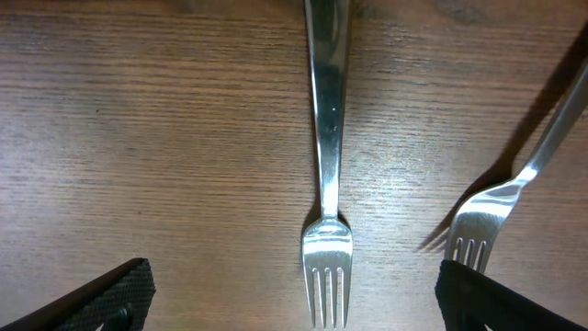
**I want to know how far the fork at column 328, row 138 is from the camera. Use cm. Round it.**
The depth is 12 cm.

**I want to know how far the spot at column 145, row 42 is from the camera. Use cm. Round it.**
The depth is 10 cm.

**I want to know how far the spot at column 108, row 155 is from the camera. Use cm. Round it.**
The depth is 13 cm.

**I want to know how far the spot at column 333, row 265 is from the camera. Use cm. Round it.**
The depth is 16 cm.

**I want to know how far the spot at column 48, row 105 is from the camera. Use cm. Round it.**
The depth is 12 cm.

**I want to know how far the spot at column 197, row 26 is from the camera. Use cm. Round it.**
The depth is 10 cm.

